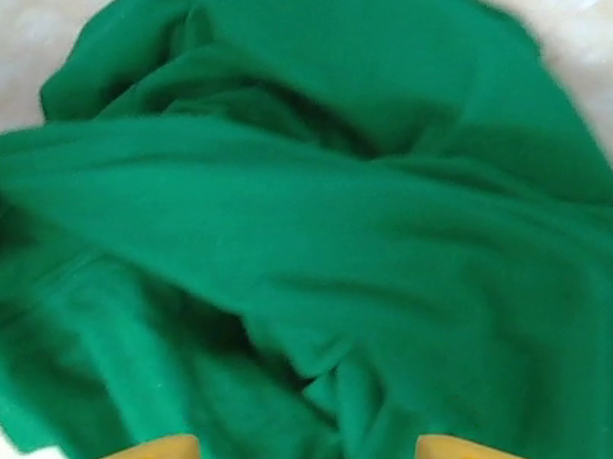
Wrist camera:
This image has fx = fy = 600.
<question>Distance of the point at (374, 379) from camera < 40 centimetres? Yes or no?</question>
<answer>yes</answer>
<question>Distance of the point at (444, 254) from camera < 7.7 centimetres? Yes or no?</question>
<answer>no</answer>
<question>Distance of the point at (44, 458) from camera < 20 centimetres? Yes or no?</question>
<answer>no</answer>
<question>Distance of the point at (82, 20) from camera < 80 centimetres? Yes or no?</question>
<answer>yes</answer>
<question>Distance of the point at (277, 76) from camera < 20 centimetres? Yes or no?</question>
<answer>no</answer>
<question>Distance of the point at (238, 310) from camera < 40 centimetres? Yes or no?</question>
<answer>yes</answer>
